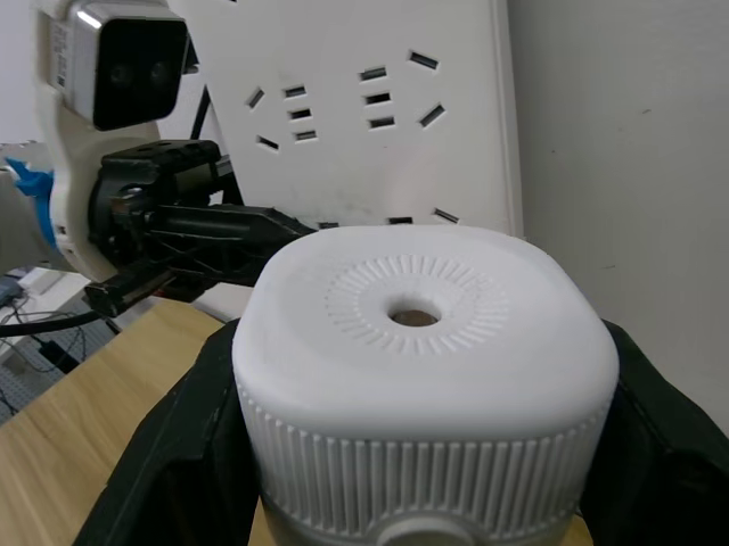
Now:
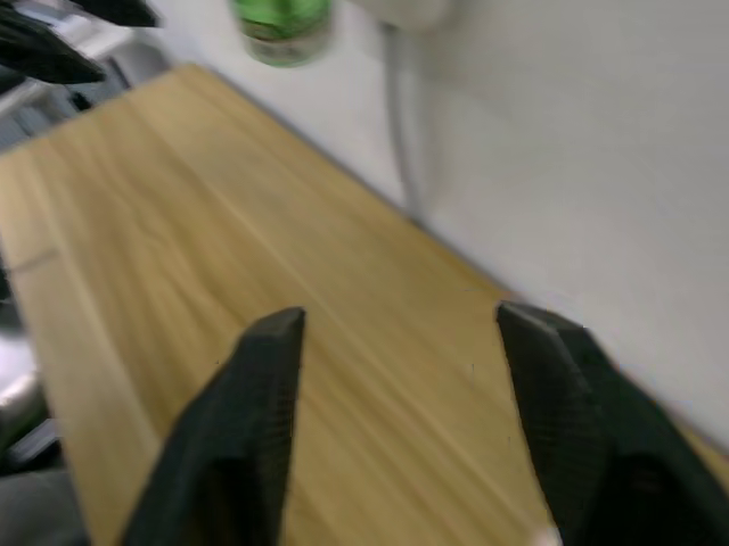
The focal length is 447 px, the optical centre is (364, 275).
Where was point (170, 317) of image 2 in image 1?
out of view
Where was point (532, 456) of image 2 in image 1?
on the gripper
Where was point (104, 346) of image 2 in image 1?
out of view
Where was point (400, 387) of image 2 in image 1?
out of view
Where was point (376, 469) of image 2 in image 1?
out of view
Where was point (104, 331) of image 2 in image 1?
out of view
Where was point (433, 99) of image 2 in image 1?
hidden
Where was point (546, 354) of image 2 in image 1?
on the gripper
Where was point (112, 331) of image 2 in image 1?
out of view
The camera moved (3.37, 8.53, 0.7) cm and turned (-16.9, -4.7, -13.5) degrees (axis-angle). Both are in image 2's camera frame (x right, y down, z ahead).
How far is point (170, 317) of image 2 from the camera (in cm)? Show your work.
Match in image 1: out of view, so can't triangulate
Depth by eye ≈ 34.1 cm
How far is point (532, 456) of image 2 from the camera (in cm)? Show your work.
Match in image 1: it moves with the camera, so can't triangulate
Depth by eye ≈ 8.4 cm
